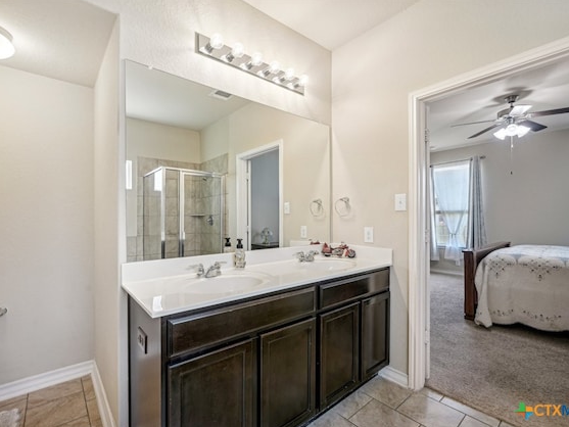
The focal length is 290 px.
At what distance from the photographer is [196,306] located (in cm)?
114

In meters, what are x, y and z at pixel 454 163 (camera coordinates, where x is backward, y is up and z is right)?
(-5.69, 0.96, 3.28)

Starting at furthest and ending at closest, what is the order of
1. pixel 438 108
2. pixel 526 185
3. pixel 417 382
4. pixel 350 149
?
pixel 526 185 → pixel 438 108 → pixel 350 149 → pixel 417 382

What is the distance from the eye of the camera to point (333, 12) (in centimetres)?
207

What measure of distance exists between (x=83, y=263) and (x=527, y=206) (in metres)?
6.25

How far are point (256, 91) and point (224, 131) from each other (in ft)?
1.23

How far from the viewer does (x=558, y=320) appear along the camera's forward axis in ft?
9.31

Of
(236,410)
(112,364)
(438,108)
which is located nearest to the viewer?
(236,410)

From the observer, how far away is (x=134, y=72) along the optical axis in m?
1.51

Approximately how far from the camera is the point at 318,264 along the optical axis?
7.21 ft

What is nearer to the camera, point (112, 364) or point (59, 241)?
point (112, 364)

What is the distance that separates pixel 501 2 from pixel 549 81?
1.79 m

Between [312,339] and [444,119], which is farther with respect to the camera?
[444,119]

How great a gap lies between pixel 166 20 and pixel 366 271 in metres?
1.92

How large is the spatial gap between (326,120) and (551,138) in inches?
174

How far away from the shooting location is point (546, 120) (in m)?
4.21

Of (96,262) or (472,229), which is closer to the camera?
(96,262)

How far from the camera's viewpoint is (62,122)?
6.92 ft

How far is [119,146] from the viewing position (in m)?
1.48

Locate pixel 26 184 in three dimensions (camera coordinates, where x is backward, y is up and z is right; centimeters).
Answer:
(-197, 20, -182)

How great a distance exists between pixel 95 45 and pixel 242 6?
3.16 ft

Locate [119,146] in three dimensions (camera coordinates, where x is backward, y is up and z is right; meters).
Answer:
(-1.48, 0.35, -0.87)

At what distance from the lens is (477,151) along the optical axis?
544 centimetres
